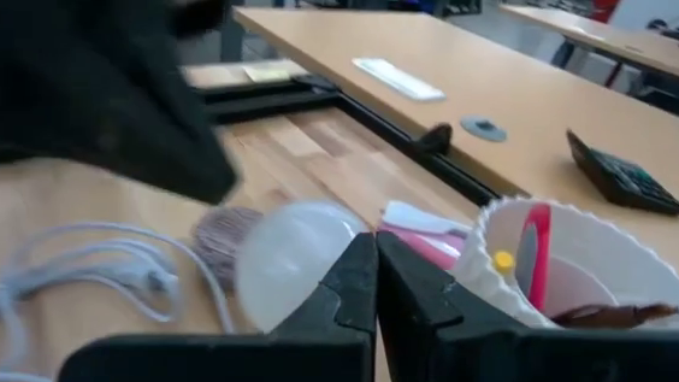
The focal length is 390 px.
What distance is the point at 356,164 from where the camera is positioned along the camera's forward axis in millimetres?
462

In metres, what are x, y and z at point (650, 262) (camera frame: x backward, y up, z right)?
(-0.217, -0.040, 0.175)

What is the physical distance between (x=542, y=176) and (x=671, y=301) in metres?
0.351

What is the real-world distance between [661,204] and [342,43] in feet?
2.093

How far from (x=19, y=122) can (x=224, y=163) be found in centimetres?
5.9

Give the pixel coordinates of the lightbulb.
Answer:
(294, 260)

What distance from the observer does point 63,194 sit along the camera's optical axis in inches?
13.24

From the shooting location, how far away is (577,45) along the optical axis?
1.996 m

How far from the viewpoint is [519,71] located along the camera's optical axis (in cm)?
96.5

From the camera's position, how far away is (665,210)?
1.635 feet

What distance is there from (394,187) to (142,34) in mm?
349

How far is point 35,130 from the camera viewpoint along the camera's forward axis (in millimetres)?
113

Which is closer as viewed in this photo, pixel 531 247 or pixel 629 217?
pixel 531 247

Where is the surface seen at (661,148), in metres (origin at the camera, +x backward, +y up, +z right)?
(-0.708, 0.078, 0.595)

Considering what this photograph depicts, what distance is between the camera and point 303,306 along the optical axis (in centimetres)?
6.6

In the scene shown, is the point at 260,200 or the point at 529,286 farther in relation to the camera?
the point at 260,200

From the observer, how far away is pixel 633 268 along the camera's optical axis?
0.222m

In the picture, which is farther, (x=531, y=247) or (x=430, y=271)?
(x=531, y=247)
